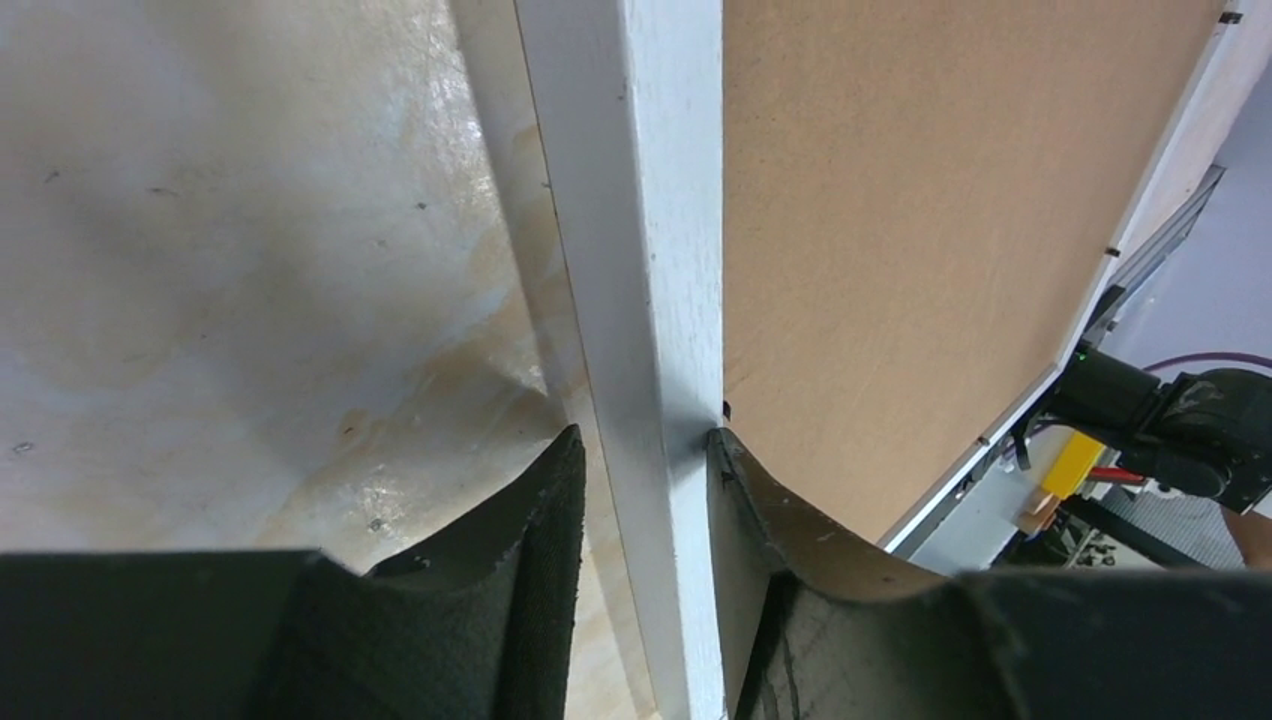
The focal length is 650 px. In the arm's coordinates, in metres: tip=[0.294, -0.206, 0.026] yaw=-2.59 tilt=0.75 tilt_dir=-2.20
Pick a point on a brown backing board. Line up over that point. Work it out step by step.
Brown backing board: pixel (942, 126)
Going straight down, the gripper lands at: (646, 444)
Gap right in the picture ≈ 0.113 m
Gap up in the picture ≈ 0.052 m
Picture right, in the arm's axes = (cos(yaw), sin(yaw)) = (cos(-2.59), sin(-2.59)) = (-0.852, -0.524)
Picture up, in the arm's axes = (-sin(yaw), cos(yaw)) = (0.524, -0.852)
Move = gap right × picture right + gap up × picture up = 0.113 × (-0.852, -0.524) + 0.052 × (0.524, -0.852) = (-0.069, -0.104) m
Goal = tip + move = (0.294, -0.206) + (-0.069, -0.104) = (0.225, -0.310) m
Length of the move = √((-0.069)² + (-0.104)²) = 0.125 m
Lined up before the move (within 0.02 m)? 0.125 ≥ 0.02, so no
